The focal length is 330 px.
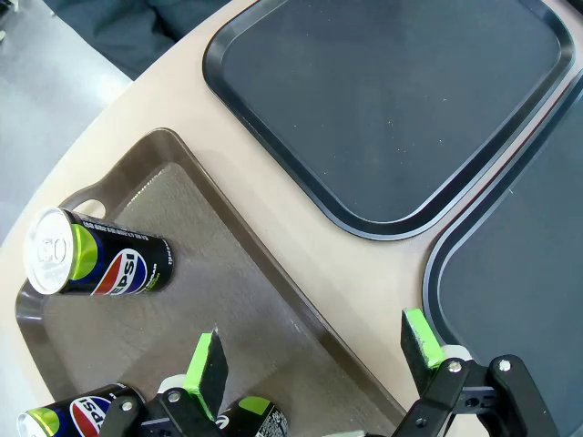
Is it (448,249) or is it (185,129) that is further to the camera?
(185,129)

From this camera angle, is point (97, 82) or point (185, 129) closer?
point (185, 129)

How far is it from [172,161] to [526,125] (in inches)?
12.34

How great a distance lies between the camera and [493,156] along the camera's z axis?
8.97 inches

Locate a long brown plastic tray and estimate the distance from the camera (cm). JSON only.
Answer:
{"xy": [183, 310], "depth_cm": 25.5}

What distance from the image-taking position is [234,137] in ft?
0.884

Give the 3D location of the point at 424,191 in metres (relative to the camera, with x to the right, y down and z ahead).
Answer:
(0.101, -0.024, 0.235)

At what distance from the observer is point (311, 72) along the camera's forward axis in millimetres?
264

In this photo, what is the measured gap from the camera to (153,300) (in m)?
0.262

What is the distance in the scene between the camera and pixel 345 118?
0.253 meters

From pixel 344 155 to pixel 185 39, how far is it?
213 millimetres

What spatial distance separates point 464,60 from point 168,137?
268 millimetres

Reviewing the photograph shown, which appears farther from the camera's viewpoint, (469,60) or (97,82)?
(97,82)

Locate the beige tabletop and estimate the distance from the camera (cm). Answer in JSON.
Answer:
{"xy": [274, 209], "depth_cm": 25.5}

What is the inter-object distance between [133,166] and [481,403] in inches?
11.68

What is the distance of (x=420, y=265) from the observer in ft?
0.754

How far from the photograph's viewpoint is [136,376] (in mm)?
256

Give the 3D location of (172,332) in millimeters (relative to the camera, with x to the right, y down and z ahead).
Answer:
(-100, 92, 255)

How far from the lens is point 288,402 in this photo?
231 mm
